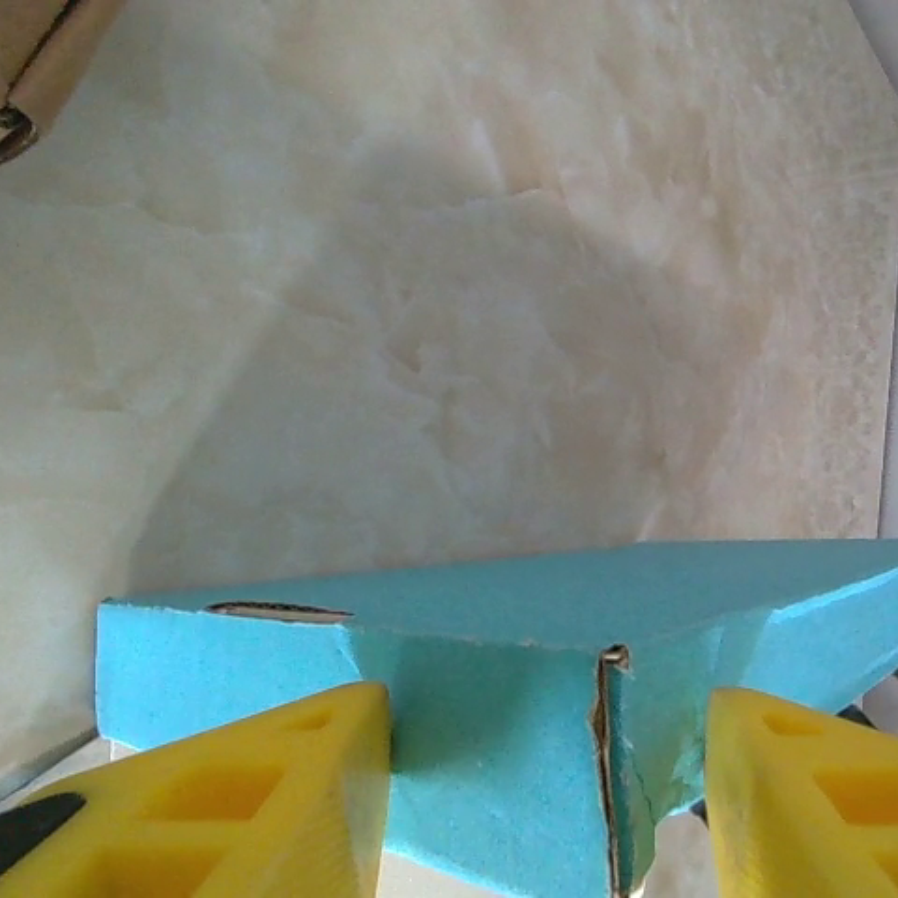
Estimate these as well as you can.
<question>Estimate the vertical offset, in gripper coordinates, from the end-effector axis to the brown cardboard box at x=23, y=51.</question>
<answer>It's 7.8 cm up.</answer>
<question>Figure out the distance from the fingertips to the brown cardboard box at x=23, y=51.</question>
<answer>It measures 11.5 cm.</answer>
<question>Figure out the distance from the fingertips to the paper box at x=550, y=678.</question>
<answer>It measures 1.4 cm.</answer>
